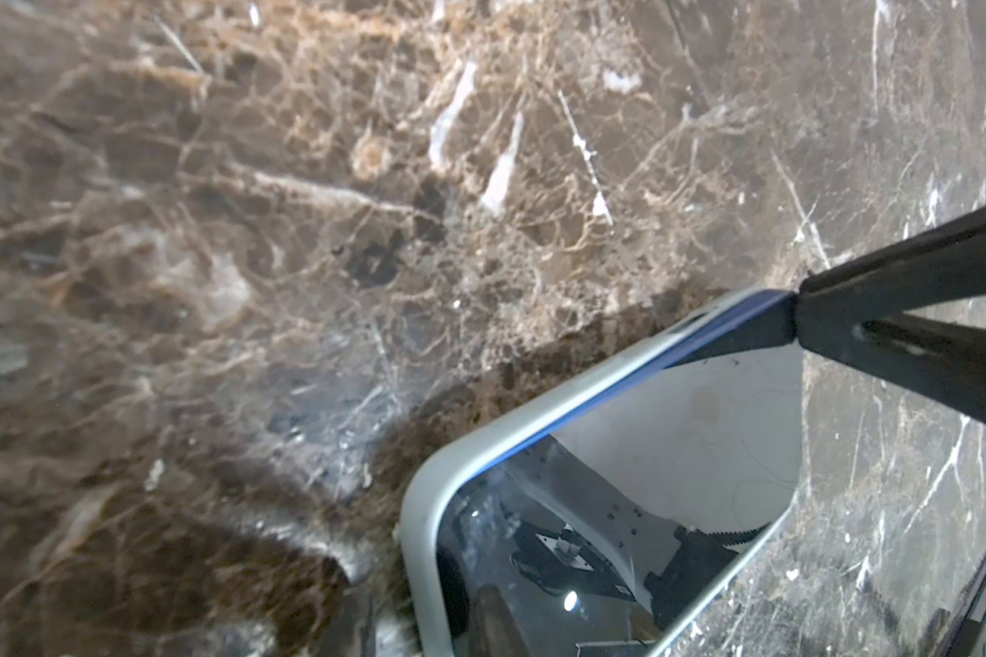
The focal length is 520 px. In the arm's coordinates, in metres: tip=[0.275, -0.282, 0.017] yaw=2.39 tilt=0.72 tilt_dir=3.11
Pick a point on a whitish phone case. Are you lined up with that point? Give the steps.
Whitish phone case: at (426, 505)
Going straight down, the gripper lands at: (415, 624)
Offset right in the picture ≈ 0.002 m
Offset up in the picture ≈ 0.020 m
Picture right, in the arm's axes = (cos(yaw), sin(yaw)) = (cos(2.39), sin(2.39)) = (-0.731, 0.683)
Picture up, in the arm's axes = (-sin(yaw), cos(yaw)) = (-0.683, -0.731)
Move = offset right × picture right + offset up × picture up = 0.002 × (-0.731, 0.683) + 0.020 × (-0.683, -0.731) = (-0.015, -0.013) m
Target = tip + move = (0.275, -0.282) + (-0.015, -0.013) = (0.260, -0.295) m
Distance to move = √((-0.015)² + (-0.013)²) = 0.01985 m
Lined up (within 0.02 m)? 0.01985 < 0.02, so yes
